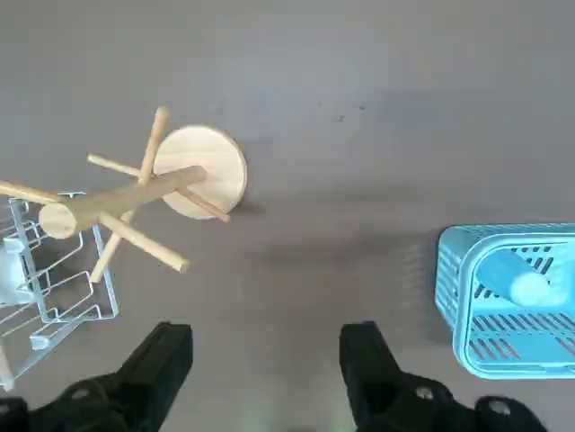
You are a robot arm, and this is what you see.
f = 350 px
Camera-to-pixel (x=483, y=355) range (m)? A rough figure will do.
In camera coordinates, pixel (x=483, y=355) has a depth of 0.50 m.

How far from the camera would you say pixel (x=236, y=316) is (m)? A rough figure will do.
The distance from the camera to pixel (x=236, y=316) is 0.62 m.

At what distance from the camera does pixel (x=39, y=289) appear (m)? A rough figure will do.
The distance from the camera to pixel (x=39, y=289) is 0.59 m.

